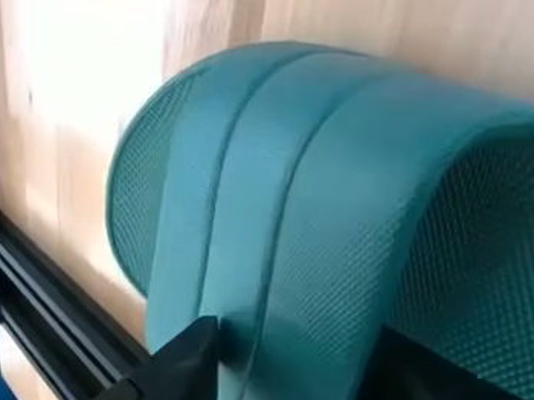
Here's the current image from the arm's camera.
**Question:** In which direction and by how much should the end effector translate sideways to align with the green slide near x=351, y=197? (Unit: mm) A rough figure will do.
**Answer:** Around 10 millimeters right.

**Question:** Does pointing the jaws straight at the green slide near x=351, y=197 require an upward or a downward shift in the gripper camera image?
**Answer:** Head up to aim at the green slide near x=351, y=197.

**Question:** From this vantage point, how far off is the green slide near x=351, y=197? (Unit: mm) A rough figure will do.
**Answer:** Roughly 78 millimeters.

